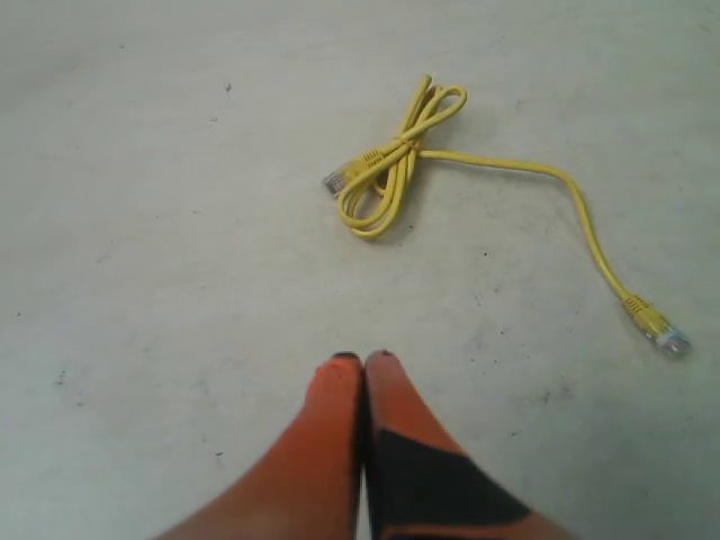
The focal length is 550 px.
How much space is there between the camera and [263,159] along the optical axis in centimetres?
34.4

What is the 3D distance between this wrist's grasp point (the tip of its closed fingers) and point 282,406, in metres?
0.17

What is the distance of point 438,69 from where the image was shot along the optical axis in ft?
1.30

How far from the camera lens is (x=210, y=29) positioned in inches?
15.22

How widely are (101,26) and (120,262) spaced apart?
17.8cm

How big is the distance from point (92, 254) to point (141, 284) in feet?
0.10

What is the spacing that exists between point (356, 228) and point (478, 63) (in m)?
0.18

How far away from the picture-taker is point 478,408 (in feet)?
0.95

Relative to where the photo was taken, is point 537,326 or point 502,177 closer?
point 537,326

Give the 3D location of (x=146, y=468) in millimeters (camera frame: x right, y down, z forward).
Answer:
(-97, 103, 257)

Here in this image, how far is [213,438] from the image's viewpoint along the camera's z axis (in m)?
0.27

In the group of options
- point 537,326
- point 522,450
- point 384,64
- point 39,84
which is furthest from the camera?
point 384,64

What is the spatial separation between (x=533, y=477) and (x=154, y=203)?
0.823 feet

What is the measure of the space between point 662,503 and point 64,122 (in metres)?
0.39

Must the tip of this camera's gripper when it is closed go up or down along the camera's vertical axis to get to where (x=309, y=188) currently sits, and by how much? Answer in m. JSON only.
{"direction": "up", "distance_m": 0.067}

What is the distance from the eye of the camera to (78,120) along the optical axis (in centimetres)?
33.8

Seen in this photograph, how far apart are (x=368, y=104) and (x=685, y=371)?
0.822 feet

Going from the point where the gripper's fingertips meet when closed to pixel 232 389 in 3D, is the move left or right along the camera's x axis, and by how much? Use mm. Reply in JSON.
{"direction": "left", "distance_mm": 65}

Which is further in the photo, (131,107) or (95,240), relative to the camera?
(131,107)

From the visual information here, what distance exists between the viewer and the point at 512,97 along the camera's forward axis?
394 millimetres

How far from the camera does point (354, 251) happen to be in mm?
322

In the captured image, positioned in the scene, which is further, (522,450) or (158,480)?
(522,450)

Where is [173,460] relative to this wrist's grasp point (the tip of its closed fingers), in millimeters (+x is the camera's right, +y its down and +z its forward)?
(-87, 68, 140)

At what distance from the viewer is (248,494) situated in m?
0.07

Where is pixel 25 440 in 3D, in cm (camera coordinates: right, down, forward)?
(-15.2, 8.9, 25.6)

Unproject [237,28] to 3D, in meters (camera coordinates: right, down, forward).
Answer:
(-0.084, -0.151, 0.390)

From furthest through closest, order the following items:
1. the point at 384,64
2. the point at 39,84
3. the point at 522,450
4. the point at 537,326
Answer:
the point at 384,64 > the point at 39,84 > the point at 537,326 > the point at 522,450
